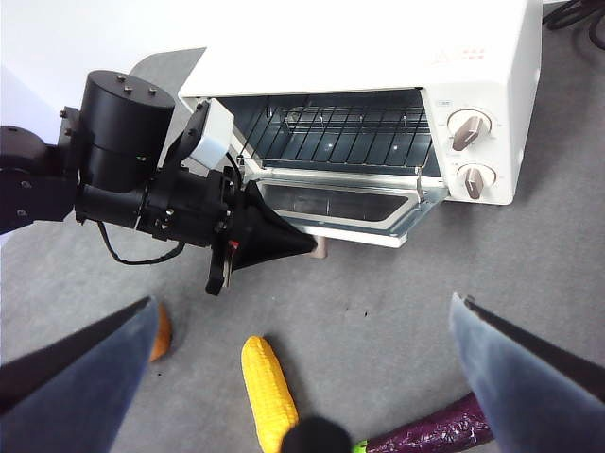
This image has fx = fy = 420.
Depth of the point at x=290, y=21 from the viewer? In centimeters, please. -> ~49.2 cm.
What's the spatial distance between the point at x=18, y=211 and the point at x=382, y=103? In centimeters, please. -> ~45.3 cm.
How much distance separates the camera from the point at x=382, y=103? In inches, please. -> ~23.5 in.
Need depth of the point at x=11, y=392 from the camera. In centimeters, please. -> ~7.4 cm.
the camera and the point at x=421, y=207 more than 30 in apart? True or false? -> False.
